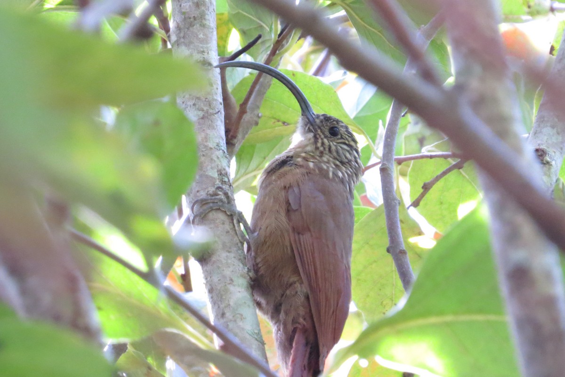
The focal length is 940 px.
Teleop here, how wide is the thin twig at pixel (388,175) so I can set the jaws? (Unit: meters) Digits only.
0.007
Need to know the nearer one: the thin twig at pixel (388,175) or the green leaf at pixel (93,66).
green leaf
